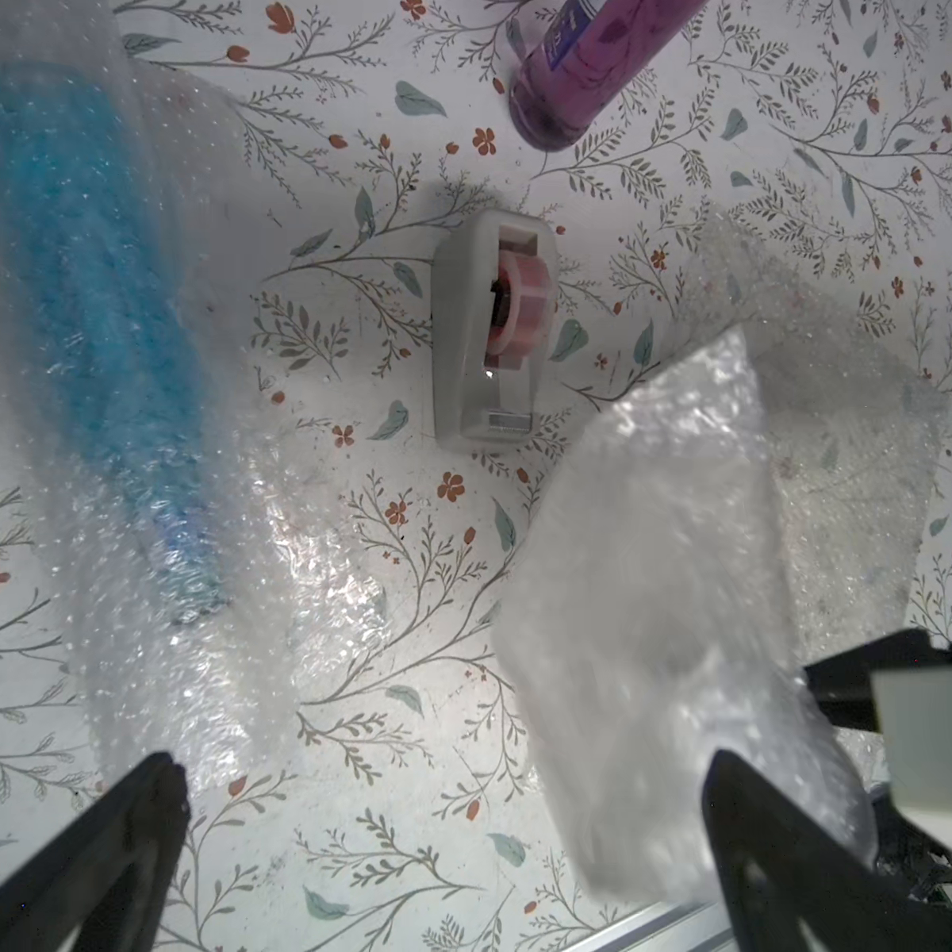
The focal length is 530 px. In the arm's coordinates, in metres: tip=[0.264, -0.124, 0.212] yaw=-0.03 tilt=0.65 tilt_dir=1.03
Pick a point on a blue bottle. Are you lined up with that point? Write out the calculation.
Blue bottle: pixel (98, 330)
Spot straight below the gripper: (306, 611)
Offset right in the image ~ -0.086 m
Offset up in the image ~ 0.110 m
Image right, in the arm's axes = (cos(yaw), sin(yaw)) = (cos(-0.03), sin(-0.03)) = (1.000, -0.030)
Image up, in the arm's axes = (-sin(yaw), cos(yaw)) = (0.030, 1.000)
Move = offset right * image right + offset up * image up = -0.086 * (1.000, -0.030) + 0.110 * (0.030, 1.000) = (-0.083, 0.113) m
New position = tip + move = (0.264, -0.124) + (-0.083, 0.113) = (0.181, -0.011) m
Length of the move = sqrt((-0.083)**2 + 0.113**2) = 0.140 m
Lined up (within 0.02 m)? 0.140 >= 0.02, so no
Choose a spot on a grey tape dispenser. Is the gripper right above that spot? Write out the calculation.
Grey tape dispenser: pixel (489, 330)
Spot straight below the gripper: (306, 611)
Offset right in the image ~ 0.085 m
Offset up in the image ~ 0.137 m
Image right, in the arm's axes = (cos(yaw), sin(yaw)) = (cos(-0.03), sin(-0.03)) = (1.000, -0.030)
Image up, in the arm's axes = (-sin(yaw), cos(yaw)) = (0.030, 1.000)
Move = offset right * image right + offset up * image up = 0.085 * (1.000, -0.030) + 0.137 * (0.030, 1.000) = (0.089, 0.134) m
New position = tip + move = (0.264, -0.124) + (0.089, 0.134) = (0.353, 0.010) m
Length of the move = sqrt(0.089**2 + 0.134**2) = 0.161 m
Lined up (within 0.02 m)? 0.161 >= 0.02, so no
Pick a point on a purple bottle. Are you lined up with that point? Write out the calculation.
Purple bottle: pixel (576, 74)
Spot straight below the gripper: (306, 611)
Offset right in the image ~ 0.129 m
Offset up in the image ~ 0.268 m
Image right, in the arm's axes = (cos(yaw), sin(yaw)) = (cos(-0.03), sin(-0.03)) = (1.000, -0.030)
Image up, in the arm's axes = (-sin(yaw), cos(yaw)) = (0.030, 1.000)
Move = offset right * image right + offset up * image up = 0.129 * (1.000, -0.030) + 0.268 * (0.030, 1.000) = (0.137, 0.264) m
New position = tip + move = (0.264, -0.124) + (0.137, 0.264) = (0.401, 0.140) m
Length of the move = sqrt(0.137**2 + 0.264**2) = 0.297 m
Lined up (within 0.02 m)? 0.297 >= 0.02, so no
